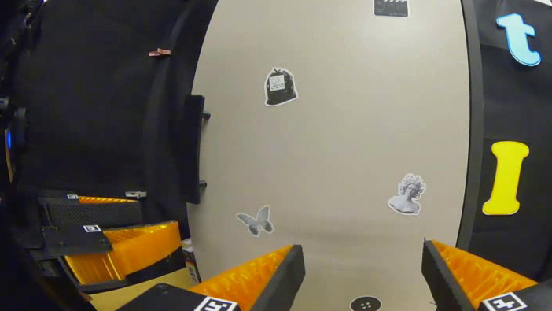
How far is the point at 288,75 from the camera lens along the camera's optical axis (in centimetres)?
30.0

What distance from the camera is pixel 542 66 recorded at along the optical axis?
444mm

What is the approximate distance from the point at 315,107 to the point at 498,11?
0.953m

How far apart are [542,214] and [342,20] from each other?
96.4cm

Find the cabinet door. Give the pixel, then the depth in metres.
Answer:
(333,149), 0.280 metres

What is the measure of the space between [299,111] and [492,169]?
72.3 cm

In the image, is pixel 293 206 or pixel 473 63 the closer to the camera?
pixel 473 63

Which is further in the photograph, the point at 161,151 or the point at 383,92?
the point at 161,151

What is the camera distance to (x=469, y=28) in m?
0.190

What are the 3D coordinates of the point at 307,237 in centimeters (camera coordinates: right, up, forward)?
(3.3, -11.6, 30.0)

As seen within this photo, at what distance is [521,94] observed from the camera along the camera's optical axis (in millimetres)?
507

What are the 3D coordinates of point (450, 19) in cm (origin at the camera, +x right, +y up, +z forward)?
(19.6, 18.7, 20.2)

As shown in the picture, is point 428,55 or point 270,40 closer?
point 428,55

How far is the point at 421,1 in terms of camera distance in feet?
0.717

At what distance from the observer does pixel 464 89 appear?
0.204 meters

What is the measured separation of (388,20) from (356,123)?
153 mm

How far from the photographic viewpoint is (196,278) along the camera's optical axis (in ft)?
1.672

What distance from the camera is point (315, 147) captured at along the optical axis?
0.289 metres

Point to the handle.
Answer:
[194,149]
